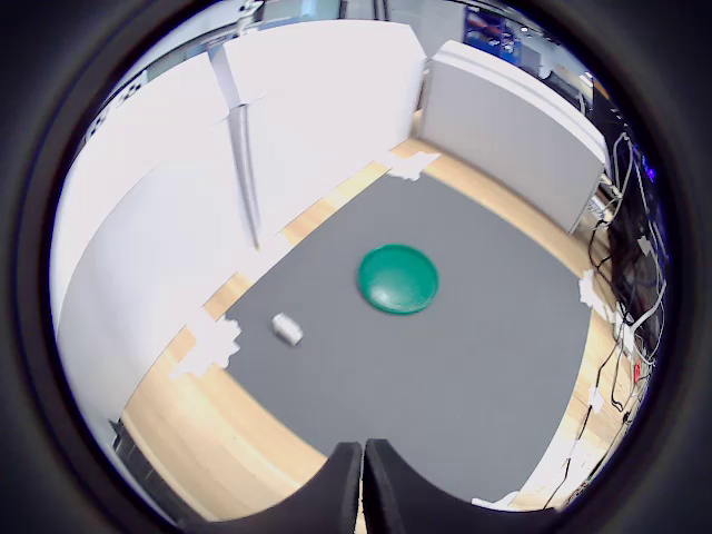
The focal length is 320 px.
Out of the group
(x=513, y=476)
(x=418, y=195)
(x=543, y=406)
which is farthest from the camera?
(x=418, y=195)

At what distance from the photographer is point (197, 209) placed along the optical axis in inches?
8.76

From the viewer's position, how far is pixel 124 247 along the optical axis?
0.523 ft

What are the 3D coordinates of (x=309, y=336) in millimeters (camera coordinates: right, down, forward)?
(-47, 57, 294)

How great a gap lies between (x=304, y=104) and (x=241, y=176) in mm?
93

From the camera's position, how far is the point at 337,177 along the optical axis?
15.85 inches

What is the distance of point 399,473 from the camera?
53 millimetres

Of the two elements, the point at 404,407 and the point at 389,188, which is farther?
the point at 389,188

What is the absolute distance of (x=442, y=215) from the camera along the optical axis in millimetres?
398

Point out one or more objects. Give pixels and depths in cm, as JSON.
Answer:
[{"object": "terminal", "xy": [287, 329], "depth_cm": 27.6}, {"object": "lid", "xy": [399, 279], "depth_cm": 33.2}, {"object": "desk", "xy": [224, 435], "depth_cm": 22.7}]

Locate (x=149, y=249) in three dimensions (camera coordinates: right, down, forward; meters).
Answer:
(-0.168, -0.021, 0.191)

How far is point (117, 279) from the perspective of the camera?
0.164 m

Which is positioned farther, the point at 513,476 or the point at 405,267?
the point at 405,267

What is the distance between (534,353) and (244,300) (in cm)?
32.5

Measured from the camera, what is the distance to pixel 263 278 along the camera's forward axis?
1.070 ft

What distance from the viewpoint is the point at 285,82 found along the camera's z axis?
216 millimetres

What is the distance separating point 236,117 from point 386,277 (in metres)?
0.225

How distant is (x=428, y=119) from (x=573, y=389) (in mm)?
488
